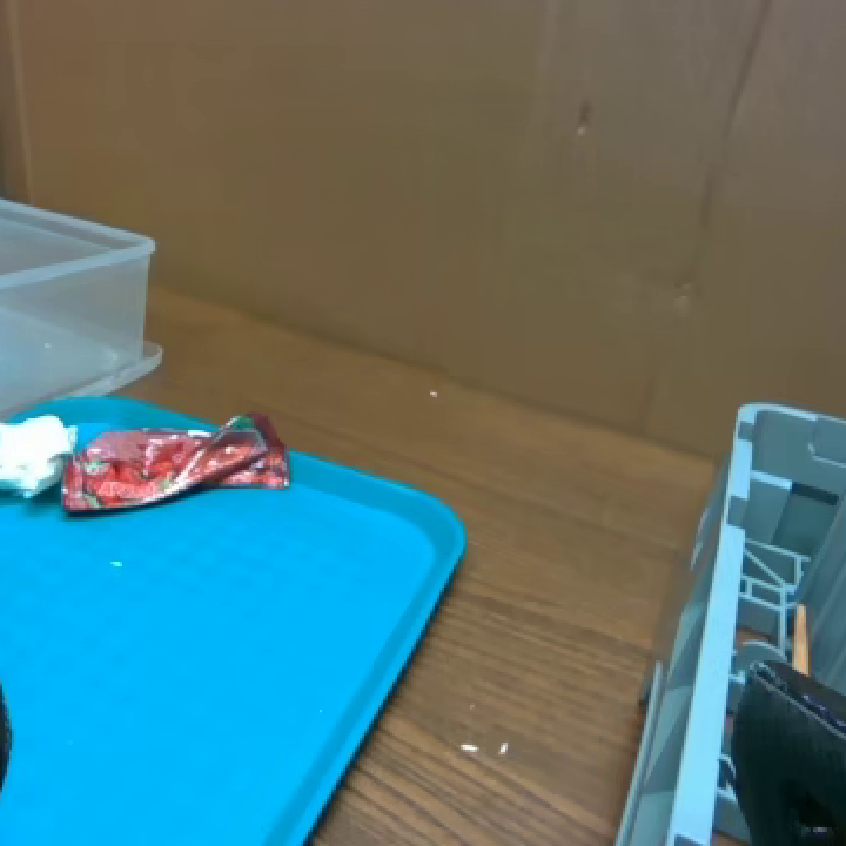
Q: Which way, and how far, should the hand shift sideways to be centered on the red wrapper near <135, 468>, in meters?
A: Left by 0.140m
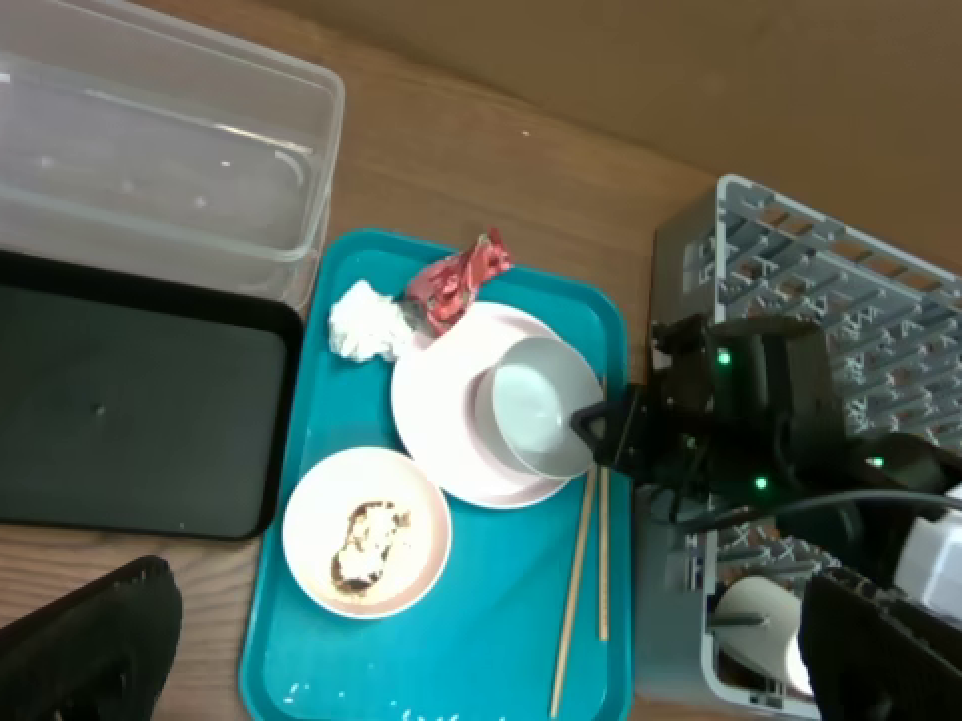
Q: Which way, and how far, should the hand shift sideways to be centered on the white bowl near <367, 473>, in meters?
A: Left by 0.095m
